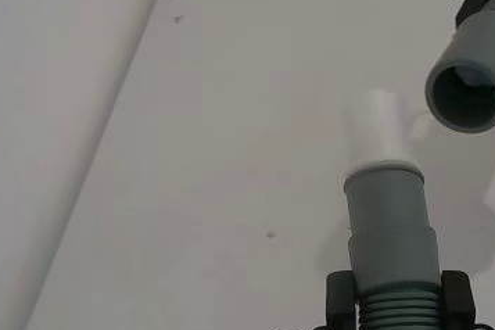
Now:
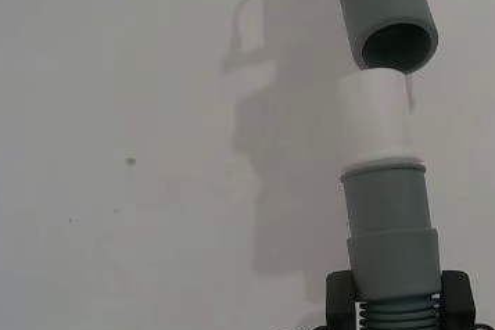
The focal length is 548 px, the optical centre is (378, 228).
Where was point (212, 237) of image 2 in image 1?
hidden
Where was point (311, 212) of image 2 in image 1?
hidden
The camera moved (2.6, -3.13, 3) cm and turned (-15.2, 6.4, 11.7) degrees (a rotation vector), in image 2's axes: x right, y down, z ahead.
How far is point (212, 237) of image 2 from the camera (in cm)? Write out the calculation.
Same point in image 1: hidden, so can't triangulate
Depth by eye: about 23.9 cm
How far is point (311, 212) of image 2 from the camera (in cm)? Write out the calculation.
Same point in image 1: hidden, so can't triangulate
Depth by eye: about 24.1 cm
